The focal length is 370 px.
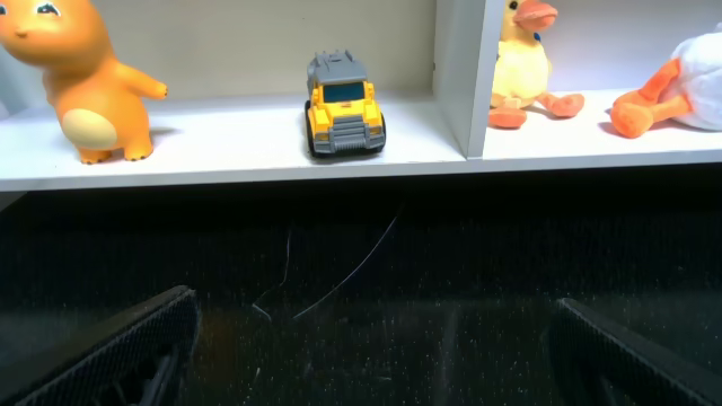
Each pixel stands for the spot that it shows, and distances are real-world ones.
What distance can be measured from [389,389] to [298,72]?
362 mm

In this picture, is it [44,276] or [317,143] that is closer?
[317,143]

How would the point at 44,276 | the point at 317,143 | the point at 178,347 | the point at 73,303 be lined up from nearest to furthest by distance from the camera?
the point at 178,347 < the point at 317,143 < the point at 73,303 < the point at 44,276

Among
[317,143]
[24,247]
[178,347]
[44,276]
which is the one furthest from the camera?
[24,247]

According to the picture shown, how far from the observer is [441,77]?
381mm

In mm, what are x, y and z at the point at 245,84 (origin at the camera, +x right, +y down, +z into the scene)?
(-134, -150, 455)

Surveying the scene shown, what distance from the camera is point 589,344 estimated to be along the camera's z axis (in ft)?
0.260

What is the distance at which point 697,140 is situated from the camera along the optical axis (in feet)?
0.965

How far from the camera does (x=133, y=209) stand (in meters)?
0.442

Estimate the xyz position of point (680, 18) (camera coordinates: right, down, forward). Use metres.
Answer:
(0.345, -0.195, 0.383)

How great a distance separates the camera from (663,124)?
0.320 m

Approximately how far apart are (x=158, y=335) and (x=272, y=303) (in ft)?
0.751

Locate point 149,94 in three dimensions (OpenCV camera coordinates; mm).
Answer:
(-181, -98, 323)

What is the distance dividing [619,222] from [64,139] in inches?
22.90

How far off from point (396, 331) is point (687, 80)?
0.305 meters

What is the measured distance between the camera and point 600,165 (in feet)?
0.963

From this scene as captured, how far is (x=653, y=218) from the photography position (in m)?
0.370

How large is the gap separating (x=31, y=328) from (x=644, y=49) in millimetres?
653

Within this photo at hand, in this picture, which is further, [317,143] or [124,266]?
[124,266]

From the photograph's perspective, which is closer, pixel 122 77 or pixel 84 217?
pixel 122 77

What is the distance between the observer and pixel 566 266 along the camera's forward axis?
1.051 feet

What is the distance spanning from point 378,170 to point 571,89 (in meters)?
0.283

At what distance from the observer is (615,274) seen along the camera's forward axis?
1.015 ft
